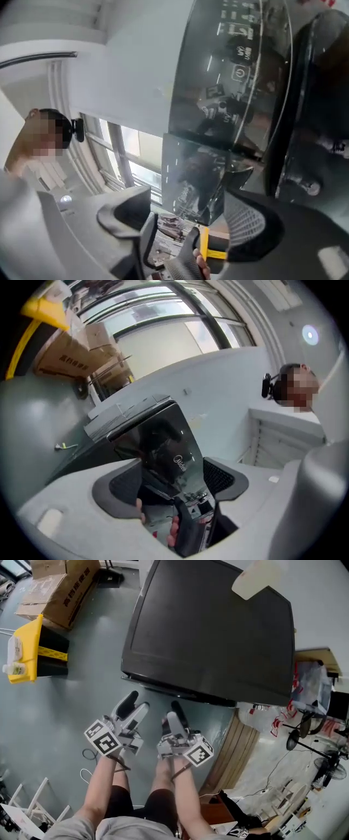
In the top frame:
Input: Find the depth of the surface at (164, 72). (in cm) Digits only.
Output: 83.4
Input: Tell me the distance from the viewpoint to the surface at (147, 120). (in cm) Digits only.
Output: 116.7
Input: How much farther off is the surface at (160, 138) than the surface at (160, 95)? (in cm) Digits only.
Output: 63.1
Input: Distance from camera to the surface at (104, 153): does it exceed 200 centimetres?
Output: Yep
